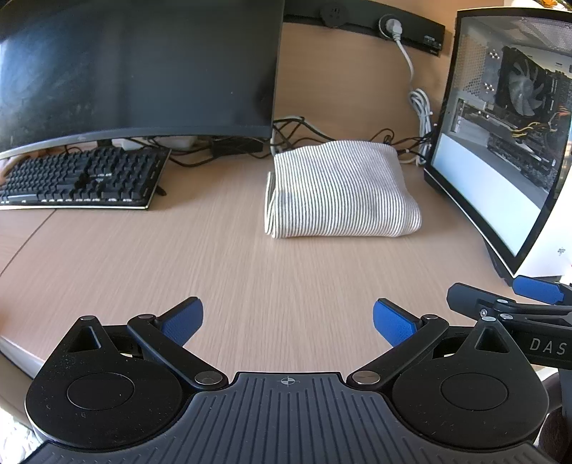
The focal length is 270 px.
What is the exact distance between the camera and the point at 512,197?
0.278 meters

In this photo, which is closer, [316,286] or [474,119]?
[316,286]

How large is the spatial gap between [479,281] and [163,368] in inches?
14.65

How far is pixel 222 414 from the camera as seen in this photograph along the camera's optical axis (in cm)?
4.6

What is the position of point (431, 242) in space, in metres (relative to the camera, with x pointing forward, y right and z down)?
(0.348, 0.211, 0.010)

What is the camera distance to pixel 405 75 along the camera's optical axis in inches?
18.55

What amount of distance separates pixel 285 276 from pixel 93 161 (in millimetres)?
379

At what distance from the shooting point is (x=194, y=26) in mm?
273

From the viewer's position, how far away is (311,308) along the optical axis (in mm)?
244

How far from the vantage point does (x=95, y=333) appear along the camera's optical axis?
0.225 feet

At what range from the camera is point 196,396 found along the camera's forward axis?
52 millimetres

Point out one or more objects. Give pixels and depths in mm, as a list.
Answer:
- folded striped garment (340, 189): 309 mm
- desk (250, 271): 274 mm

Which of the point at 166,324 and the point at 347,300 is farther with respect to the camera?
the point at 347,300

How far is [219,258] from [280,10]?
0.338 meters

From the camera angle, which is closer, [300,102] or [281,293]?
[281,293]

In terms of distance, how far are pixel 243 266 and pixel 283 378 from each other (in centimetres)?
22.3

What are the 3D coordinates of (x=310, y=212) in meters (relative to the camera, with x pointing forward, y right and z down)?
(0.296, 0.027, -0.026)

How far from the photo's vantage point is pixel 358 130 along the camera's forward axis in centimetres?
55.7
